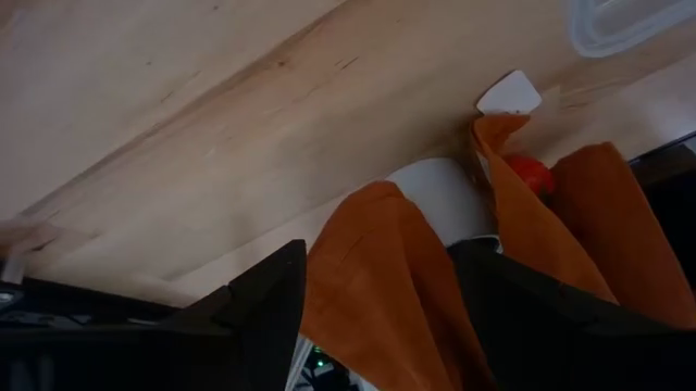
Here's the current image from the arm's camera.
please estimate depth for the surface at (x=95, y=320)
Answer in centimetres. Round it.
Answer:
I'd say 30 cm.
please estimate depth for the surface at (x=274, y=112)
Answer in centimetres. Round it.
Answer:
I'd say 20 cm.
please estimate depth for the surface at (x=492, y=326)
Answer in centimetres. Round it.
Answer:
I'd say 9 cm.
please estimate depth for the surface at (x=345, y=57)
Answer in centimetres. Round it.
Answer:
I'd say 19 cm.
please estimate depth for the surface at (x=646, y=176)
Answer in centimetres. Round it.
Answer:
I'd say 40 cm.
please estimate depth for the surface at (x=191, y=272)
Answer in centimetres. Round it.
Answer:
I'd say 33 cm.
